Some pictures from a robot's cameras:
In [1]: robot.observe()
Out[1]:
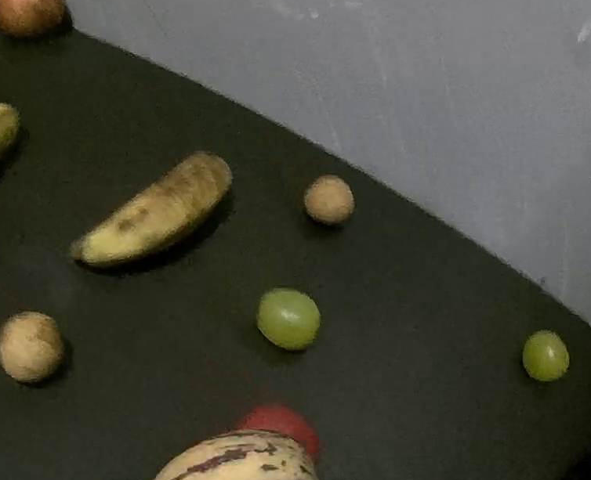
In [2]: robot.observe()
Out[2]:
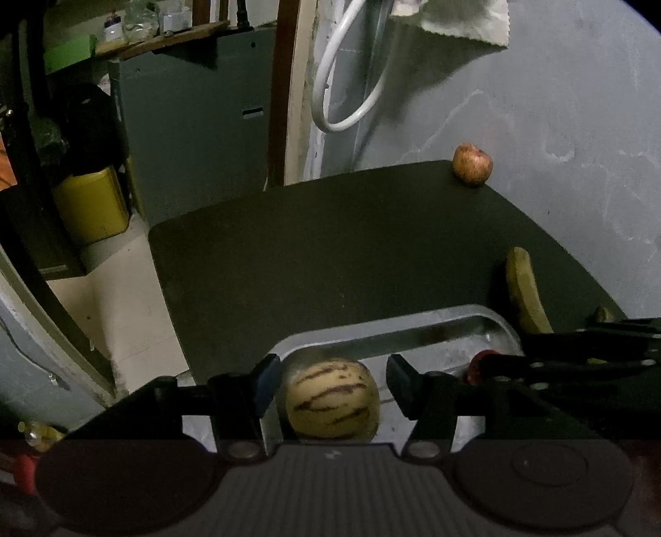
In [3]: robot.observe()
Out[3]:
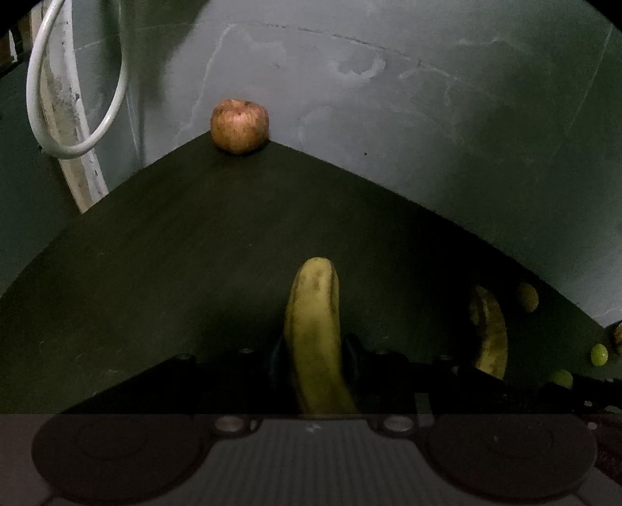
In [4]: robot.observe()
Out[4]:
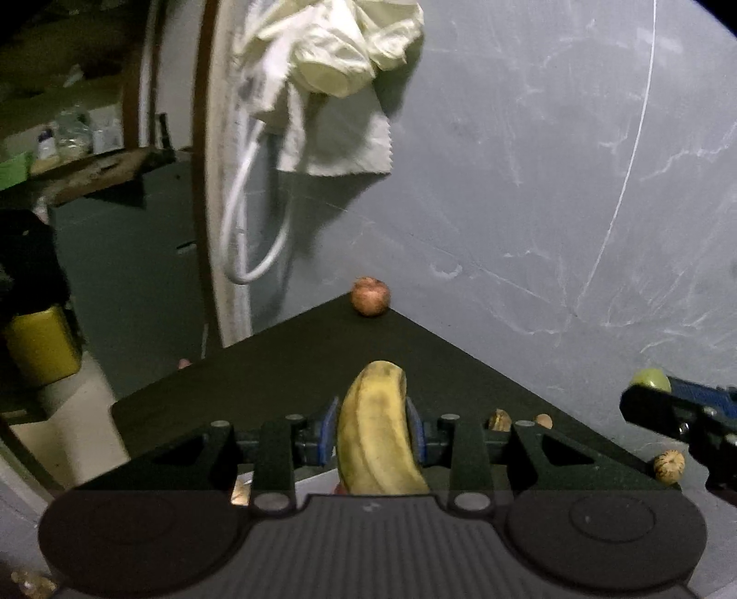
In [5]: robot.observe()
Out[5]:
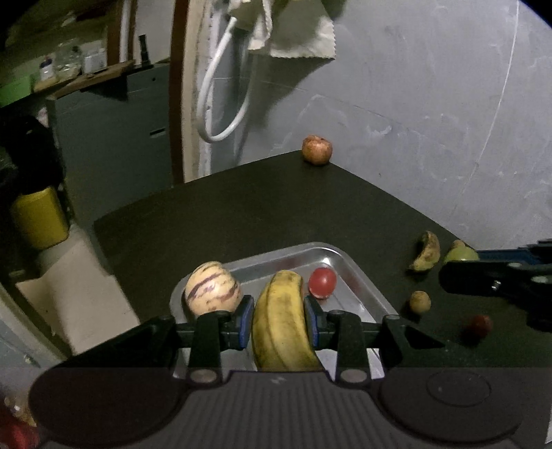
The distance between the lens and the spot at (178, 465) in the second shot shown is 0.05 metres.
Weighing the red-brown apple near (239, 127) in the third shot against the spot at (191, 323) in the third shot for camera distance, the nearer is the spot at (191, 323) in the third shot.
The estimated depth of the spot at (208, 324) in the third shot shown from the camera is 0.17 metres.
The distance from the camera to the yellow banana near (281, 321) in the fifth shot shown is 0.13 metres.
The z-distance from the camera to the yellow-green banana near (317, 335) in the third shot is 0.14 metres.
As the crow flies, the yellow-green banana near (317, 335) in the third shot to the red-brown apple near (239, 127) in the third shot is 0.22 metres.
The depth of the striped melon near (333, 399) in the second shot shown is 0.12 metres.
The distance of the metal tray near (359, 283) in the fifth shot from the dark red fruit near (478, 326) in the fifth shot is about 0.17 metres.
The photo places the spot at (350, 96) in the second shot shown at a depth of 0.56 metres.
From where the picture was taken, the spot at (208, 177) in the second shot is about 0.92 metres away.
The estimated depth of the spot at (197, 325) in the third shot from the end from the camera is 0.17 metres.
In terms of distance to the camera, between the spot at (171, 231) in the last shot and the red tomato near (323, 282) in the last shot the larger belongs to the spot at (171, 231) in the last shot.
